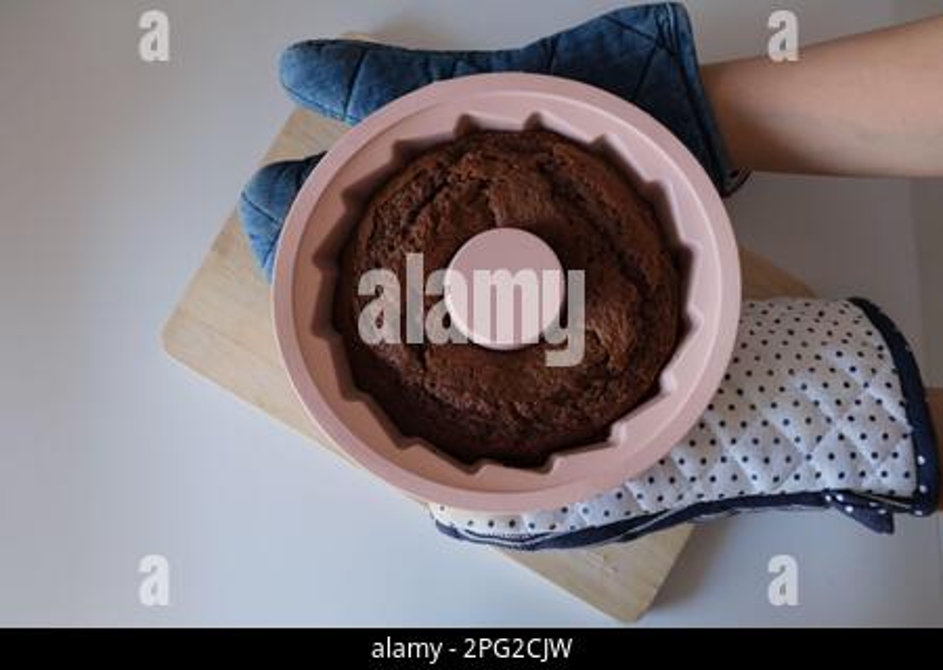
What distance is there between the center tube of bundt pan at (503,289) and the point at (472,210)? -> 56 millimeters
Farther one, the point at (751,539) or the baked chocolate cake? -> The point at (751,539)
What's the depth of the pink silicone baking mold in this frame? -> 773 millimeters
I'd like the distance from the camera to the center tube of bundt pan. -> 728 millimeters
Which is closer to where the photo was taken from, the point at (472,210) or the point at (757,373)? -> The point at (472,210)
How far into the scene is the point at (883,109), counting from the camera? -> 902 millimeters
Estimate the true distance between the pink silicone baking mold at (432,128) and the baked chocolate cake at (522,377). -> 150 millimeters
